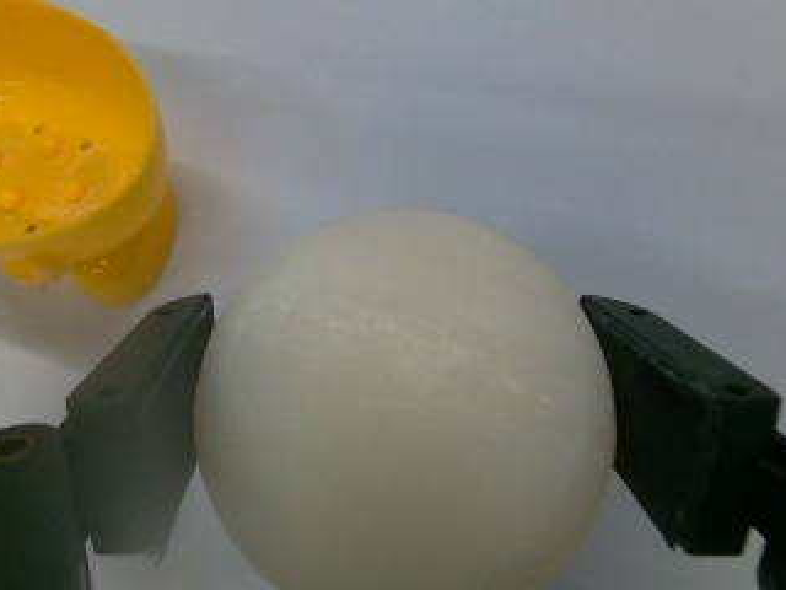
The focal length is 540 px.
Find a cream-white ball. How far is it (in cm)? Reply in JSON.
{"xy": [408, 436], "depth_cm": 6.7}
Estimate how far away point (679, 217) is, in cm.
15.4
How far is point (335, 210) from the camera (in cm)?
17.2
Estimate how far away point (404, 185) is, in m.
0.172
